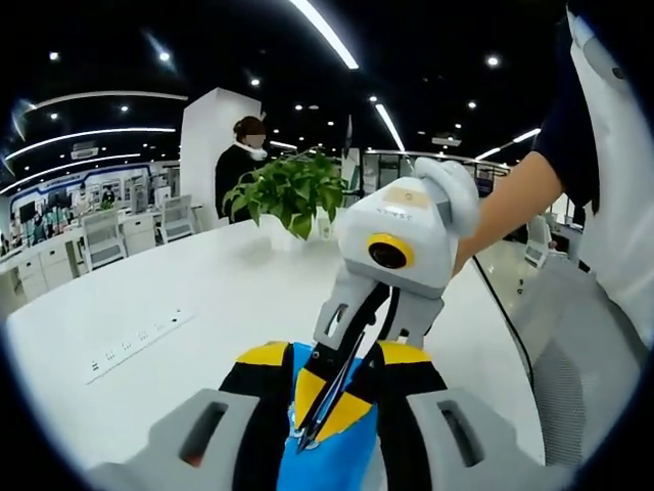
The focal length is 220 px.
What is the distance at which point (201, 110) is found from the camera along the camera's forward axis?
2.446 meters

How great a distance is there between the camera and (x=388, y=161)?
506.3 centimetres

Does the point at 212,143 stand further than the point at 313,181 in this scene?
Yes

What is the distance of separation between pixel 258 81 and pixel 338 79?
4.396 feet

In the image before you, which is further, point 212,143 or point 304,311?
point 212,143

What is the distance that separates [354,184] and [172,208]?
2.163 metres

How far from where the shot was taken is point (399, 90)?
3050 millimetres

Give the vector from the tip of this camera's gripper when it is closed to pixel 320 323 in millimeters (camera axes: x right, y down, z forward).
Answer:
(-11, -2, 33)

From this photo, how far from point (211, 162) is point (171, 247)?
2.398m

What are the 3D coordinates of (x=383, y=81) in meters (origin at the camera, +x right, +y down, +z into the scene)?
(0.903, -2.790, 2.814)

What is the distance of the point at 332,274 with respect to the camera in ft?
1.773

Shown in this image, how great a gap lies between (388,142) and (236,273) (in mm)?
5542

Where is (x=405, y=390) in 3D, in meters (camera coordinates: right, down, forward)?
(0.028, 0.054, 0.063)

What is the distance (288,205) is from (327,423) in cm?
56.3

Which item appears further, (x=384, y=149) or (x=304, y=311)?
(x=384, y=149)

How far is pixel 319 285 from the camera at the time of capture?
0.480 m

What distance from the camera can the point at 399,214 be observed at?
104mm

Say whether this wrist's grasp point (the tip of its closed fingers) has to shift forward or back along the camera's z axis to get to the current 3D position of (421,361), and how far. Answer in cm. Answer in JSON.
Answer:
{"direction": "back", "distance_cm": 3.5}

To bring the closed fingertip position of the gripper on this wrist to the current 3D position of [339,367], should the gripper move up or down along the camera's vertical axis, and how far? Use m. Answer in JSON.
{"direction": "down", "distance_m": 0.025}

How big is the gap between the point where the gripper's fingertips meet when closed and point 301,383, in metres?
0.045

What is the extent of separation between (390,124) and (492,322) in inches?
204.14

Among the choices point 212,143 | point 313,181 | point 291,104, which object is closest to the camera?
point 313,181

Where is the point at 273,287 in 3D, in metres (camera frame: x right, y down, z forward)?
(-0.127, 0.094, 0.461)

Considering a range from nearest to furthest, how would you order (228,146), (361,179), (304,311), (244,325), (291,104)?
(244,325), (304,311), (361,179), (228,146), (291,104)

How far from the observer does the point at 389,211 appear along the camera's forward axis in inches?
4.17

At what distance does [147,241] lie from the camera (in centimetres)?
177.1

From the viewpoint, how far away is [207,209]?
2.706m
